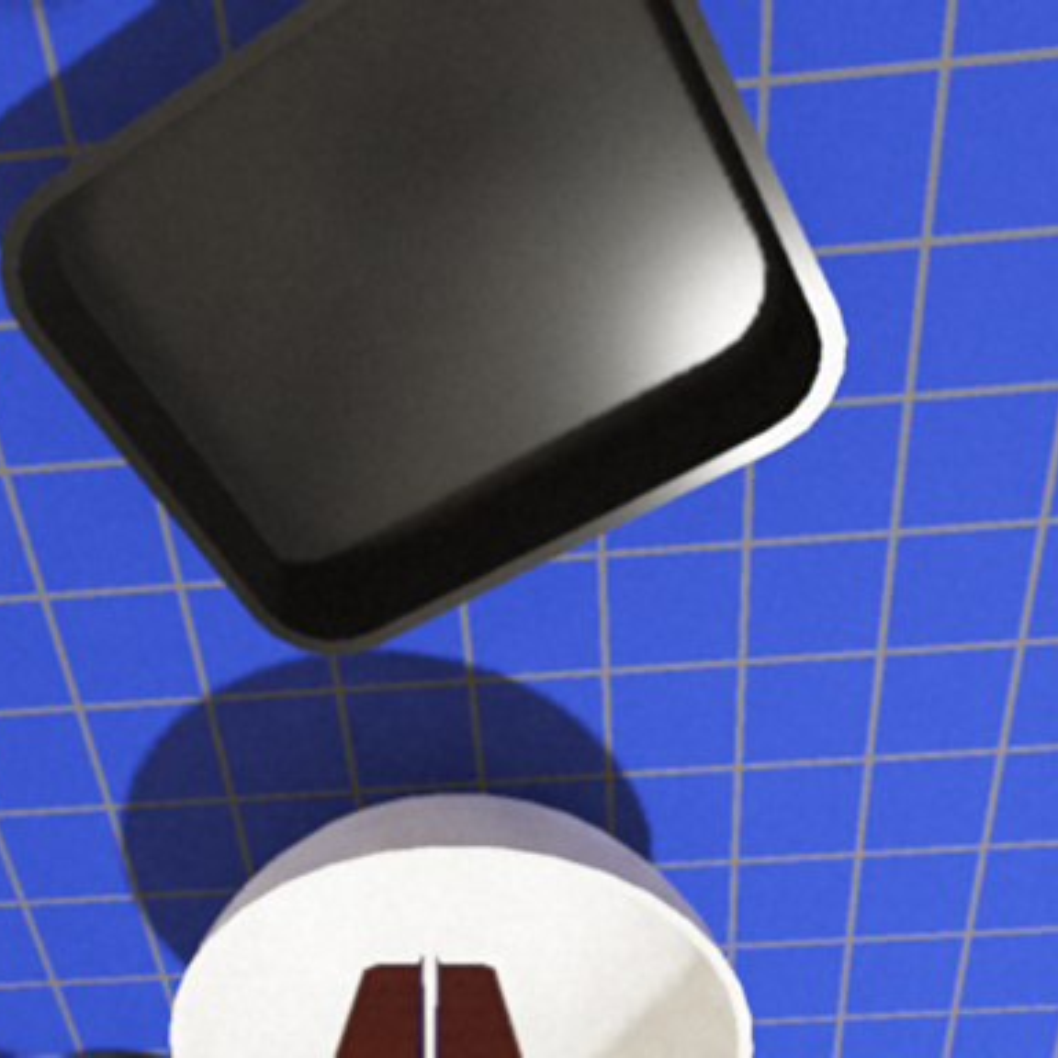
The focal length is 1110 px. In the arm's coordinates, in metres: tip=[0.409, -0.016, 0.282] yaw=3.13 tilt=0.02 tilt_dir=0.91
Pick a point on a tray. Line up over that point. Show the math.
Tray: at (428, 298)
Spot straight below the gripper: (451, 355)
Offset right in the picture ≈ -0.006 m
Offset up in the picture ≈ 0.015 m
Picture right, in the arm's axes = (cos(yaw), sin(yaw)) = (cos(3.13), sin(3.13)) = (-1.000, 0.012)
Picture up, in the arm's axes = (-sin(yaw), cos(yaw)) = (-0.012, -1.000)
Move = offset right · picture right + offset up · picture up = -0.006 · (-1.000, 0.012) + 0.015 · (-0.012, -1.000) = (0.006, -0.015) m
New position = tip + move = (0.409, -0.016) + (0.006, -0.015) = (0.415, -0.031) m
Distance to move = √(0.006² + (-0.015)²) = 0.016 m
Lined up before the move (within 0.02 m)? 0.016 < 0.02, so yes
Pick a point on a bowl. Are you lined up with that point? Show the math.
Bowl: at (505, 913)
Spot straight below the gripper: (451, 355)
Offset right in the picture ≈ 0.015 m
Offset up in the picture ≈ -0.200 m
Picture right, in the arm's axes = (cos(yaw), sin(yaw)) = (cos(3.13), sin(3.13)) = (-1.000, 0.012)
Picture up, in the arm's axes = (-sin(yaw), cos(yaw)) = (-0.012, -1.000)
Move = offset right · picture right + offset up · picture up = 0.015 · (-1.000, 0.012) + (-0.200) · (-0.012, -1.000) = (-0.013, 0.200) m
New position = tip + move = (0.409, -0.016) + (-0.013, 0.200) = (0.396, 0.184) m
Distance to move = √((-0.013)² + 0.200²) = 0.200 m
Lined up (within 0.02 m)? 0.200 ≥ 0.02, so no
